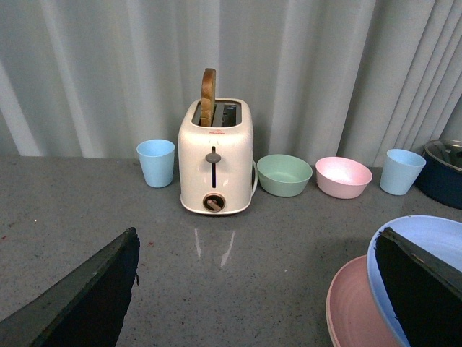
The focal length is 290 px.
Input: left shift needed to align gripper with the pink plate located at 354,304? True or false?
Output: False
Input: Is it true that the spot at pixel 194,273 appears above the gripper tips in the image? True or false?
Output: False.
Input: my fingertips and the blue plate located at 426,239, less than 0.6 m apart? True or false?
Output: True
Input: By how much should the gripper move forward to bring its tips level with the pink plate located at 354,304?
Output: Around 0.169 m to go.
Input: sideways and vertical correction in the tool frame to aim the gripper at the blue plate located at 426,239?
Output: You'd move 0.231 m to the right and 0.171 m down.
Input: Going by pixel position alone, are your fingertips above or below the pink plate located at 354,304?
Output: The fingertips appear above the pink plate located at 354,304 in the frame.
